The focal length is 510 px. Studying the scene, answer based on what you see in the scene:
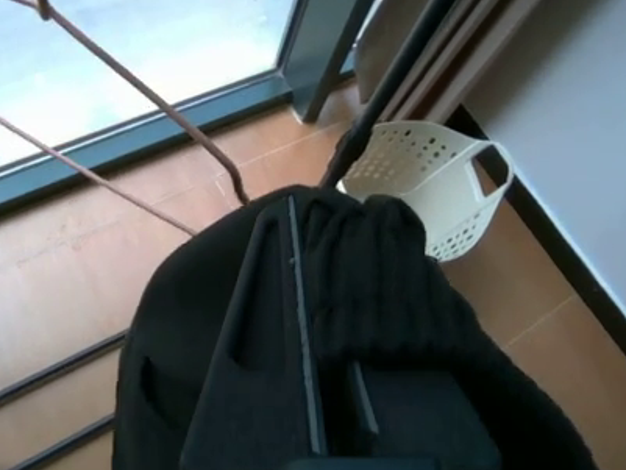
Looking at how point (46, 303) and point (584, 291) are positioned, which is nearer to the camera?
point (46, 303)

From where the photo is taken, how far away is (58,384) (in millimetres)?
1128

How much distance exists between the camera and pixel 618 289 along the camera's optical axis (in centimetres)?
155.1

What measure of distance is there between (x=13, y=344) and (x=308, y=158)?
94.4cm

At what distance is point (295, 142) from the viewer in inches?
61.85

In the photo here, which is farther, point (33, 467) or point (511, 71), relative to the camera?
point (511, 71)

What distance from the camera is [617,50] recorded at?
1252 millimetres

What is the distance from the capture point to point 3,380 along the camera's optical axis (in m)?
1.098

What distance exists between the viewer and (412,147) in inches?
54.86

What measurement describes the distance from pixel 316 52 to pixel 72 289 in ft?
2.911

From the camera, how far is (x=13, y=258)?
3.954 ft

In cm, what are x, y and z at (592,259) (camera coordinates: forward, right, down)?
(157.9, 82.5, 7.4)

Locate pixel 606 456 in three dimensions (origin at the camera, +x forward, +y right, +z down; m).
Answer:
(1.447, 0.798, 0.606)

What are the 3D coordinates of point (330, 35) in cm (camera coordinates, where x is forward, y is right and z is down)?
(130.6, 4.1, -50.8)

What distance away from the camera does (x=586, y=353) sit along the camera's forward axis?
1.572m

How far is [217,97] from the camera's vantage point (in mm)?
1496

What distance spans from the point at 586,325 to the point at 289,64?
1.195 m

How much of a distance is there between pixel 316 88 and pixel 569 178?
769mm

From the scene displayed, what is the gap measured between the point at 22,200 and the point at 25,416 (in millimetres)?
523

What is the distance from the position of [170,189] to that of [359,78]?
687mm
